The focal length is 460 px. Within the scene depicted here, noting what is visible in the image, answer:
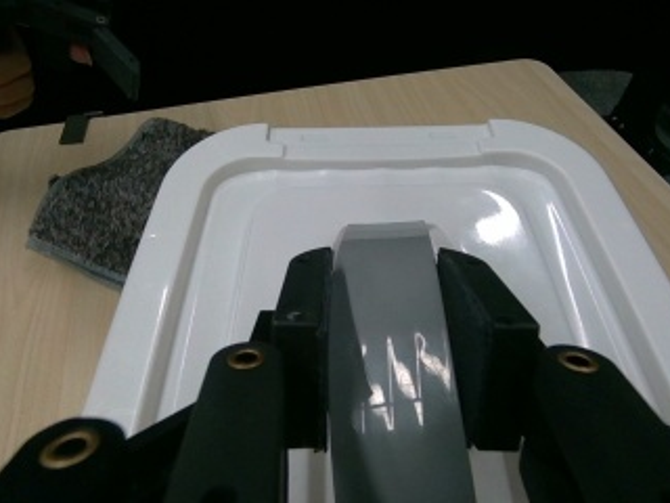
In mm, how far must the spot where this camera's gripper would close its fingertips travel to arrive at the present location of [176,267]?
64

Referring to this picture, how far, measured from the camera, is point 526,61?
0.521m

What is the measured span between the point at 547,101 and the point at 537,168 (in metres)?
0.348

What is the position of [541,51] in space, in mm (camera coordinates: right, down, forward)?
(579, -562, 1267)

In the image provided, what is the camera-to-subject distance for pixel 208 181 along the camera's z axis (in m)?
0.172

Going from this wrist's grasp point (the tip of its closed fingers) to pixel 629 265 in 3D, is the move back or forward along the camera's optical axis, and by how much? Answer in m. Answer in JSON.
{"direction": "forward", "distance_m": 0.034}

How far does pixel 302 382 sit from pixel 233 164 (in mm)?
122

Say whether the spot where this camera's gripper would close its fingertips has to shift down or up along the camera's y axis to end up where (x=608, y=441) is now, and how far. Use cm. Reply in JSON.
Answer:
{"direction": "down", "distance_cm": 1.6}

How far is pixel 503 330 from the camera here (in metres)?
0.072

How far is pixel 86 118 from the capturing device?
1.506 feet

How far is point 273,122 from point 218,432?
42.8 cm

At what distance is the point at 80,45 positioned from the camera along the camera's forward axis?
0.281m

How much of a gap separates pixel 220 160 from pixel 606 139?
40.9 centimetres

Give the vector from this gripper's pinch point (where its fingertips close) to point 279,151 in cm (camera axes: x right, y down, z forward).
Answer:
(-3.2, -4.6, 6.8)

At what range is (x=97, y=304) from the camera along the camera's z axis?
1.060 feet

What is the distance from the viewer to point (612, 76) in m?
1.423

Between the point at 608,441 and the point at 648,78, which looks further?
the point at 648,78

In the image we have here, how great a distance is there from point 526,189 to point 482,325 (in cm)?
12.6

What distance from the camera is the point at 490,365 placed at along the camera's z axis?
74mm

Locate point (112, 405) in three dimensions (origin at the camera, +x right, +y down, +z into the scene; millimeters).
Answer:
(-49, 34, 99)

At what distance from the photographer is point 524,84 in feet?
1.630

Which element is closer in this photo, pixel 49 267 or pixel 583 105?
pixel 49 267

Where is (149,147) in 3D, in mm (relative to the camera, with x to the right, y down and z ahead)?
(-151, -84, 370)

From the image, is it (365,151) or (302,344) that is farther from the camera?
(365,151)

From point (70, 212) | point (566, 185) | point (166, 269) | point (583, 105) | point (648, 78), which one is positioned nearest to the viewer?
point (166, 269)

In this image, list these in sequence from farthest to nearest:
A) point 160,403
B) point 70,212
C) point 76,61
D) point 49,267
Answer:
1. point 49,267
2. point 70,212
3. point 76,61
4. point 160,403

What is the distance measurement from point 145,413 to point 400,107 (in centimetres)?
42.9
